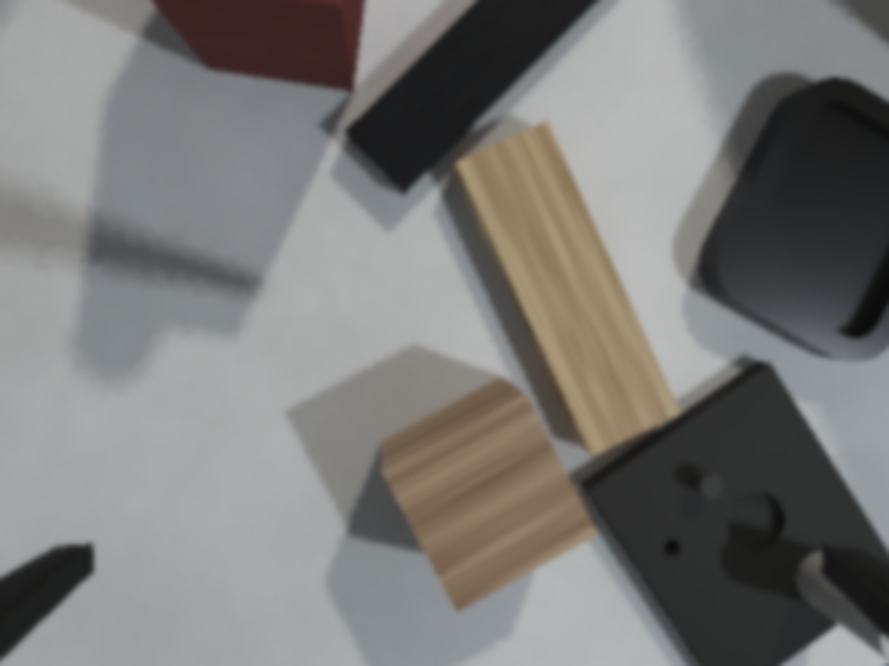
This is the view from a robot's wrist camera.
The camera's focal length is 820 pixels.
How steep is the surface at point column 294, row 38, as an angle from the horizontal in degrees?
90°

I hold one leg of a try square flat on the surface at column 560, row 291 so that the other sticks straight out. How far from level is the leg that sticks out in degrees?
90°

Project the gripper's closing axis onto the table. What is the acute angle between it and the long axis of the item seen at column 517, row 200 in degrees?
65°

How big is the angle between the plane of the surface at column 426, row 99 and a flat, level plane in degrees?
0°

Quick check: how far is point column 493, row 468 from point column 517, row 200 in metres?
0.080 m

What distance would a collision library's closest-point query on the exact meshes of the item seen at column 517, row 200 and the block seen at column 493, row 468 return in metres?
0.012 m

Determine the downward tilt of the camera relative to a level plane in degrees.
84°

